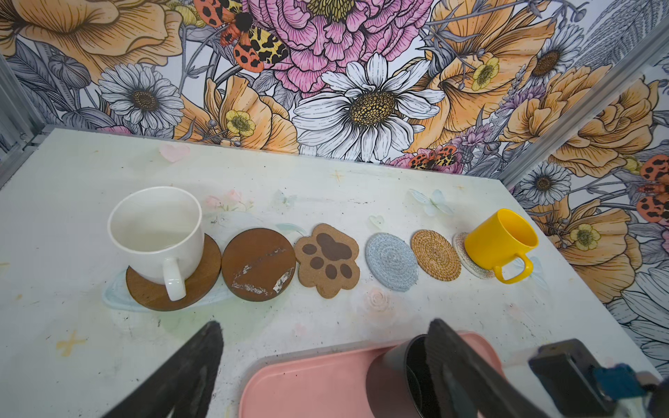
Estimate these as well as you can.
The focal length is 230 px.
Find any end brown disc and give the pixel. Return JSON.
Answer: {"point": [145, 289]}
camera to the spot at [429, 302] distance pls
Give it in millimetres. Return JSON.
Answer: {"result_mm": 407}
